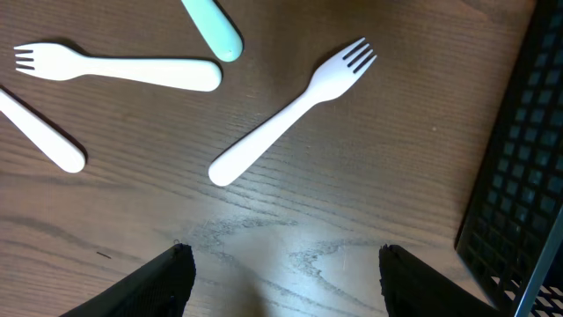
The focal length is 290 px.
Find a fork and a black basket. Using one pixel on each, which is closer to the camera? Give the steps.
Fork: at (339, 73), depth ≈ 20.7 cm
Black basket: at (511, 233), depth ≈ 18.4 cm
Comparison: 18.4 < 20.7
Answer: black basket
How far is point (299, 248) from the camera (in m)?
0.25
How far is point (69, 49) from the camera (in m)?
0.21
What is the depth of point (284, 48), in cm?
21.2
